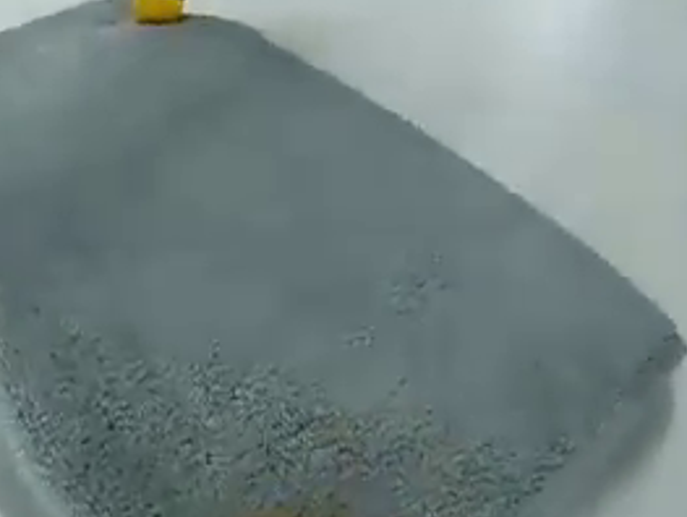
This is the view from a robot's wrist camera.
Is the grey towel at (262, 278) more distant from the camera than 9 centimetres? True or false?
true
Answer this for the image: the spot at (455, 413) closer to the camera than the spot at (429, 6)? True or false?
true
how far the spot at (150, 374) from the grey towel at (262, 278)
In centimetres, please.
That's roughly 4.0 centimetres.
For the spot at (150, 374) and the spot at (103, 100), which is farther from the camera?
The more distant is the spot at (103, 100).
